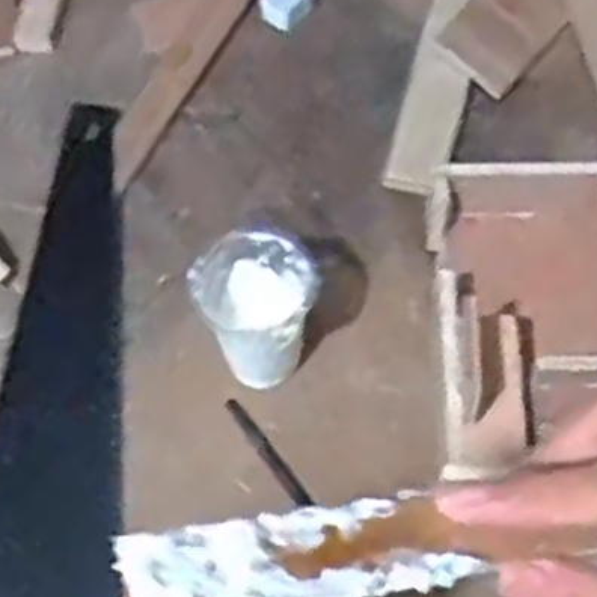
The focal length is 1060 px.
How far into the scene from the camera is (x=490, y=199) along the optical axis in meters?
0.649

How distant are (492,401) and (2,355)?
1.087ft

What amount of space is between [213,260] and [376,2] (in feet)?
1.053

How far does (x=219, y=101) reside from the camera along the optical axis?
832 mm

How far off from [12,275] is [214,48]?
0.255 m

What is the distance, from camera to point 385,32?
0.825 meters

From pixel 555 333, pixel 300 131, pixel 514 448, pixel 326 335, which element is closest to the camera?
pixel 514 448

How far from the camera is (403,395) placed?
66.5 centimetres

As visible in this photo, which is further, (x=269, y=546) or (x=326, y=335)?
(x=326, y=335)

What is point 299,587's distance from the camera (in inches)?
9.20

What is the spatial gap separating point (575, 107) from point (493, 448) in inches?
13.48

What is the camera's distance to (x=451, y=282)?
1.953 ft

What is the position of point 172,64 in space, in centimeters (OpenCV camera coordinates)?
(-9.0, -16.6, 76.6)

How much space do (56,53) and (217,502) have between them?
0.426 meters

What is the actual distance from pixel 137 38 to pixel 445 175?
339 millimetres

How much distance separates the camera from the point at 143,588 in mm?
222

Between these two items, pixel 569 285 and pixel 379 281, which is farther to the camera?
pixel 379 281

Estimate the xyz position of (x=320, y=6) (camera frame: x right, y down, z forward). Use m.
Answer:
(0.016, -0.225, 0.843)

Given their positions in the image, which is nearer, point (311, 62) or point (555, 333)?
point (555, 333)

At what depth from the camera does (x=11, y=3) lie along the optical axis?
34.32 inches

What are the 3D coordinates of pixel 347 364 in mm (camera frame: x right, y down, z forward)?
(32, 43, 693)

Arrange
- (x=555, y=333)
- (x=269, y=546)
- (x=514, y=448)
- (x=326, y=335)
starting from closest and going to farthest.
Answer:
1. (x=269, y=546)
2. (x=514, y=448)
3. (x=555, y=333)
4. (x=326, y=335)

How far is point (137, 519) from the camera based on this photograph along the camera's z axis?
0.628 meters
